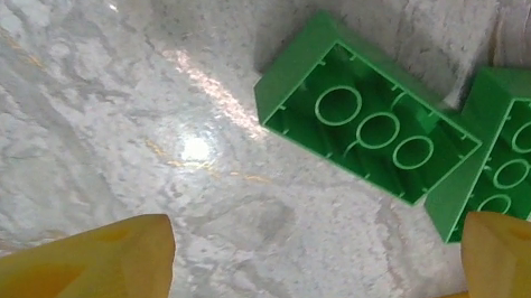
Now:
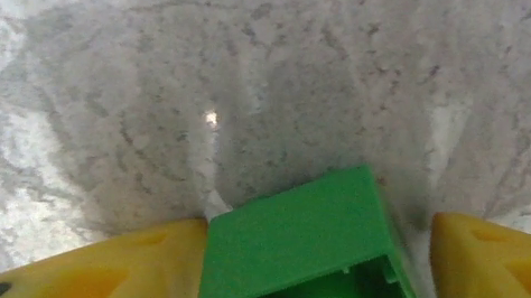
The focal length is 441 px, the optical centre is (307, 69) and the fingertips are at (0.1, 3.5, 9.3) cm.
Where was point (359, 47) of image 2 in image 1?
out of view
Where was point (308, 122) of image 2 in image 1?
[260, 11]
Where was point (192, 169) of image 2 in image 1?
[195, 59]
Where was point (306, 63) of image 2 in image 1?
out of view
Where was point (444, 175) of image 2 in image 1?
[359, 31]
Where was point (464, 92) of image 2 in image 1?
out of view
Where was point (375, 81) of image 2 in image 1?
out of view
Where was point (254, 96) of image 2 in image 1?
[223, 0]
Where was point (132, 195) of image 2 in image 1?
[162, 85]
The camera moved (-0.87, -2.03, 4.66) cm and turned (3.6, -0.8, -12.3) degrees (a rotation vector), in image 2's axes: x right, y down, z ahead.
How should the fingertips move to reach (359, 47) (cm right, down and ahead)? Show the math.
Same point in image 1: out of view, so can't triangulate
Depth by eye ≈ 7.3 cm
Right of the camera = (x − centre x) × depth ÷ focal length = (359 − 307) × 7.3 ÷ 441 = 0.9 cm
Down from the camera = (y − centre y) × depth ÷ focal length = (47 − 69) × 7.3 ÷ 441 = -0.4 cm
Offset = (right, down, depth) − fingertips = (0.9, -0.4, 7.3) − (0.1, 3.5, 9.3) = (0.8, -3.9, -2.0) cm
If I closed now, would that point be between the fingertips? no
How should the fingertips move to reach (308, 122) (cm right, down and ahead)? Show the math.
Same point in image 1: (260, 11)
Lens distortion: small
Corrected for the turn = (260, 11) rotated by (-3.6, 0.8, 12.3) degrees = (277, 31)
Disparity in y = 31 − 122 = -91 px
Pixels from centre = 31 − 69 = -38 px
Depth = (focal length × move down − pixels from centre × move ahead) ÷ disparity = (441 × (-2.03) − (-38) × 4.66) ÷ (-91) = (-895.23 − (-177.08)) ÷ (-91) = -718.15 ÷ (-91) = 7.9 cm
Right of the camera = (x − centre x) × depth ÷ focal length = (308 − 307) × 7.9 ÷ 441 = 0.0 cm
Down from the camera = (y − centre y) × depth ÷ focal length = (122 − 69) × 7.9 ÷ 441 = 0.9 cm
Offset = (right, down, depth) − fingertips = (0.0, 0.9, 7.9) − (0.1, 3.5, 9.3) = (-0.1, -2.6, -1.4) cm
If I closed now, would that point be between the fingertips? no
